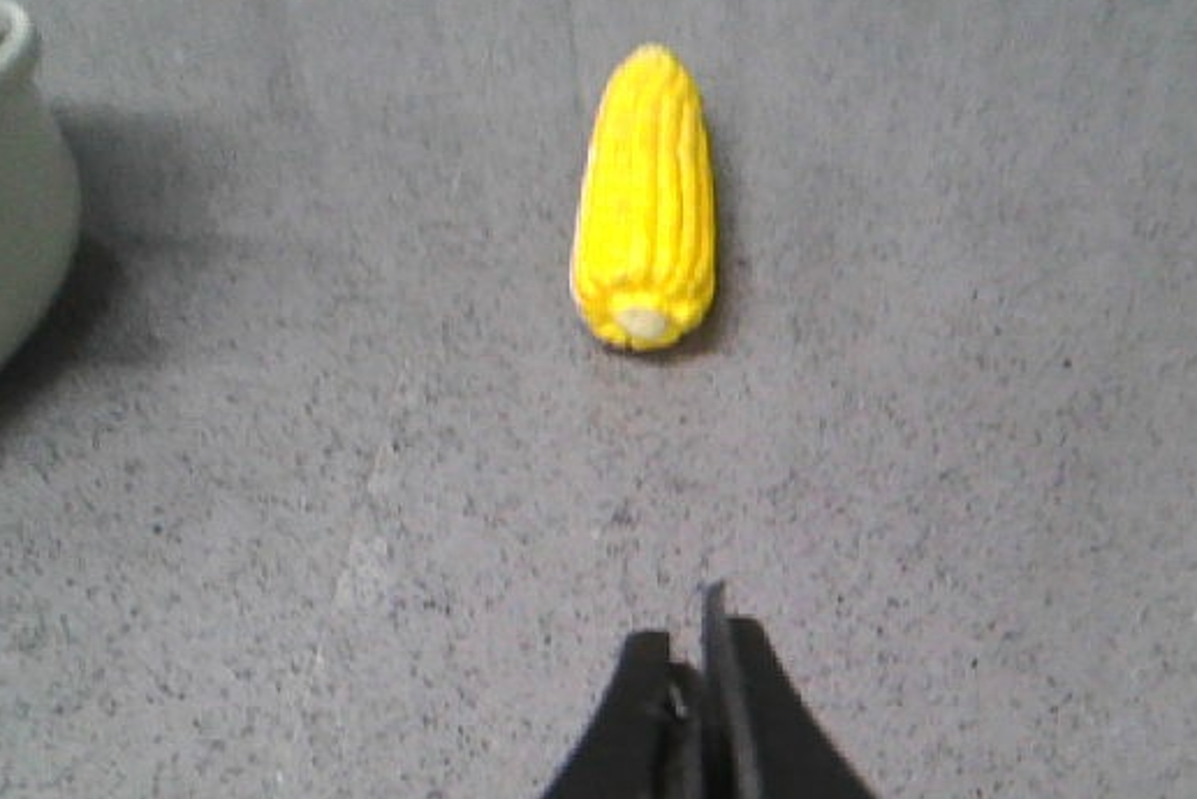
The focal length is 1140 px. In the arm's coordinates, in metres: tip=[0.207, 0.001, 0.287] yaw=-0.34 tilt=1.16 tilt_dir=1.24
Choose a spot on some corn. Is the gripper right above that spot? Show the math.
Corn: pixel (644, 218)
Going straight down, the gripper lands: below the picture
Offset right in the picture ≈ -0.020 m
Offset up in the picture ≈ 0.270 m
Picture right, in the arm's axes = (cos(yaw), sin(yaw)) = (cos(-0.34), sin(-0.34)) = (0.943, -0.333)
Picture up, in the arm's axes = (-sin(yaw), cos(yaw)) = (0.333, 0.943)
Move = offset right × picture right + offset up × picture up = -0.020 × (0.943, -0.333) + 0.270 × (0.333, 0.943) = (0.071, 0.261) m
Target = tip + move = (0.207, 0.001) + (0.071, 0.261) = (0.278, 0.262) m
Length of the move = √(0.071² + 0.261²) = 0.270 m
Lined up (within 0.02 m)? 0.270 ≥ 0.02, so no
